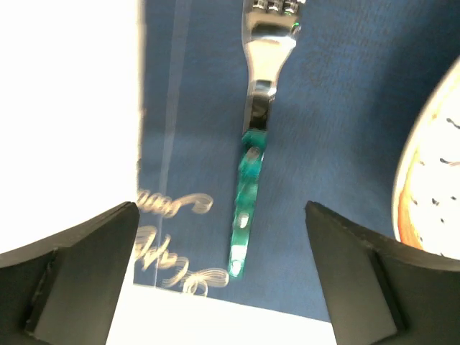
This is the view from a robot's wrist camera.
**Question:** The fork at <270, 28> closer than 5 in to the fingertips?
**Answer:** Yes

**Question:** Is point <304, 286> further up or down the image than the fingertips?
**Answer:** Down

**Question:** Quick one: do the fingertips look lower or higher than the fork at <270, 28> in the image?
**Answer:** Lower

